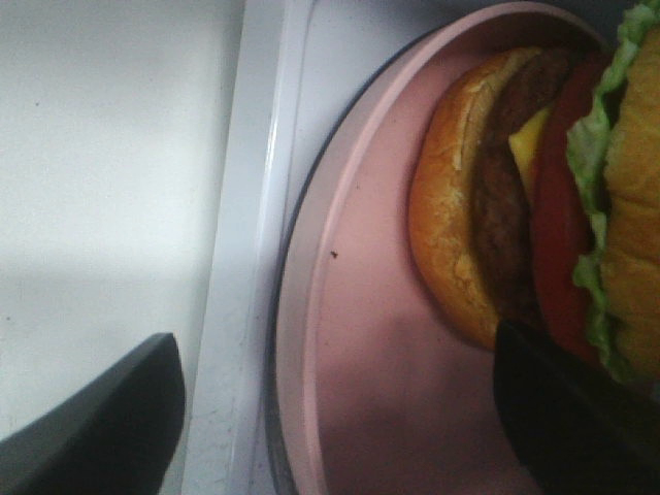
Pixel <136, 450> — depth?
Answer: 9 cm
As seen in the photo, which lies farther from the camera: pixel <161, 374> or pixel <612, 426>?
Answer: pixel <161, 374>
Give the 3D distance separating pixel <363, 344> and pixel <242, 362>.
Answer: 4 cm
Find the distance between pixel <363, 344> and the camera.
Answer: 16 cm
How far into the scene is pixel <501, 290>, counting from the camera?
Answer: 15 cm
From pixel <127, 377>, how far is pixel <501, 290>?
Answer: 10 cm
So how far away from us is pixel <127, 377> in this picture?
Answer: 9 cm
